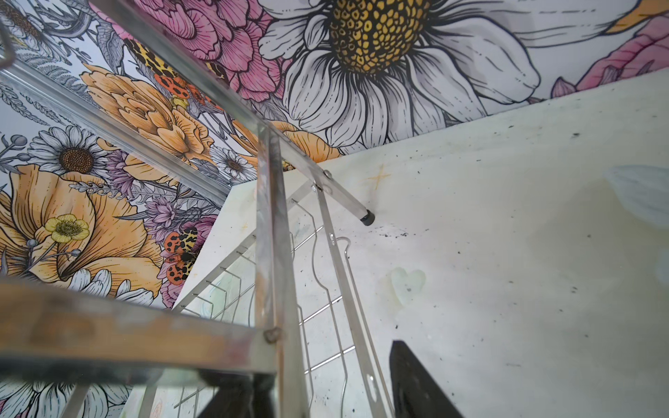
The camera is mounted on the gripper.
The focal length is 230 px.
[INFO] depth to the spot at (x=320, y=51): 25 centimetres
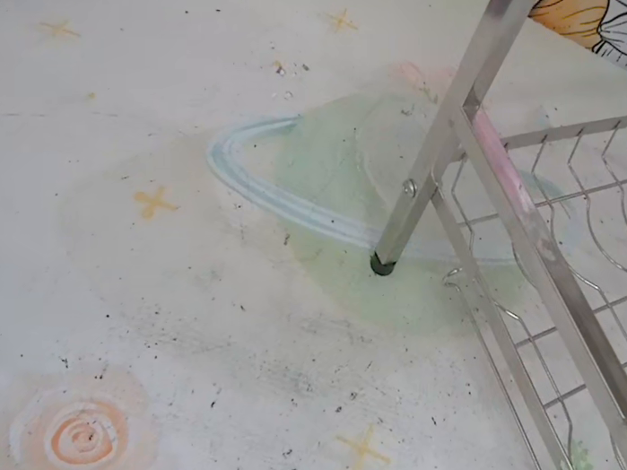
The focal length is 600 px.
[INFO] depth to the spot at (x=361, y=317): 38 centimetres
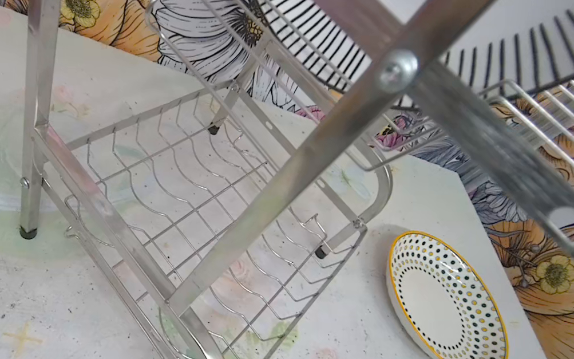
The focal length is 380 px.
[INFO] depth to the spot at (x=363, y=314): 55 centimetres
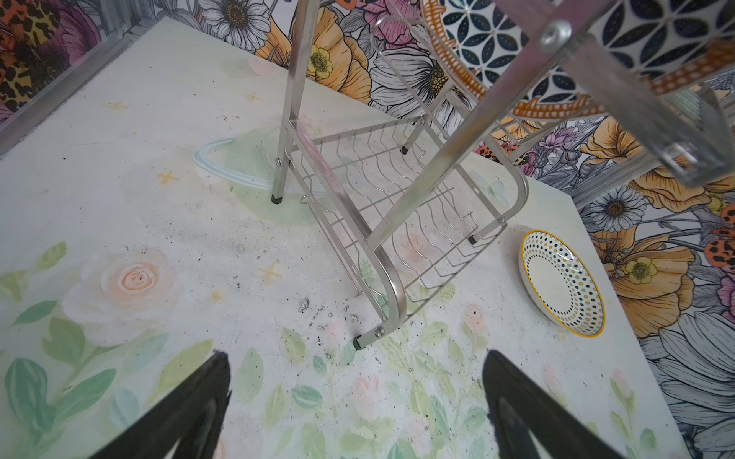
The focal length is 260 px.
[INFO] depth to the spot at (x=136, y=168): 34 centimetres
